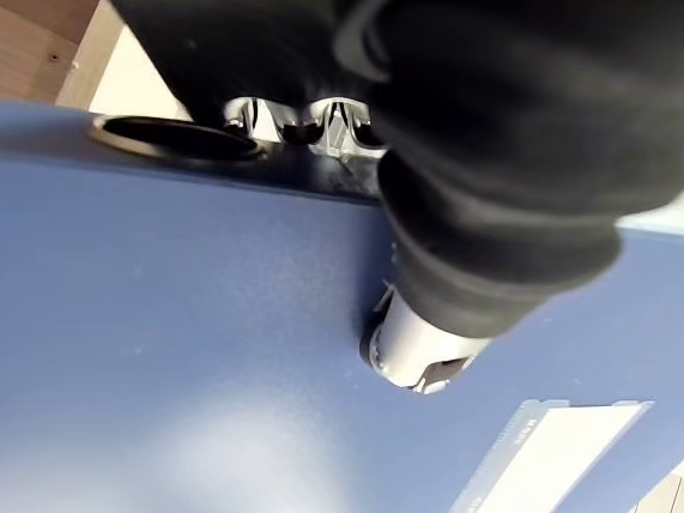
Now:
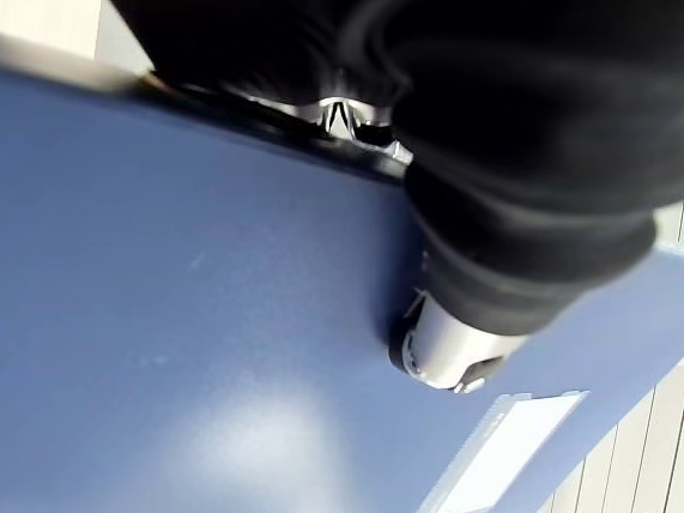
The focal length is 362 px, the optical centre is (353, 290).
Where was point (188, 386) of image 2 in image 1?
[238, 339]
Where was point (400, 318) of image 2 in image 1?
moved
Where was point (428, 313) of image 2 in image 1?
moved
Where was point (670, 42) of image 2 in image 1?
on the gripper
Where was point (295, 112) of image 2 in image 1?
on the gripper
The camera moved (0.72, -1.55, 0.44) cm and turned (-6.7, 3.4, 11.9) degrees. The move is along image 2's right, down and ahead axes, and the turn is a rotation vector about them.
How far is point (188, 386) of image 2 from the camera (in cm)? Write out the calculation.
Same point in image 1: (238, 339)
Lens distortion: small
With the camera's turn undone = (238, 339) rotated by (6.7, -3.4, -11.9) degrees = (224, 322)
Parallax in y = 322 - 386 = -64 px
Pixels from centre = 322 - 290 = 32 px
Depth = (focal length * move down - pixels from centre * move ahead) / parallax = (362 * (-1.55) - 32 * 0.44) / (-64) = (-561.1 - 14.08) / (-64) = -575.18 / (-64) = 9.0 cm
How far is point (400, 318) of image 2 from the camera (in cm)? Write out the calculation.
Same point in image 1: it moved, so can't triangulate
Estimated depth: about 10.2 cm
